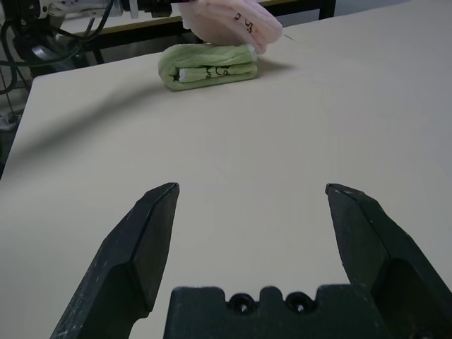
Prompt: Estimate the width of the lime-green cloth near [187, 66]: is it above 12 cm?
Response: No

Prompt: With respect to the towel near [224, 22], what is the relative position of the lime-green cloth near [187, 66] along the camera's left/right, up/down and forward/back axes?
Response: 6.5 cm left, 6.8 cm down and 1.8 cm forward

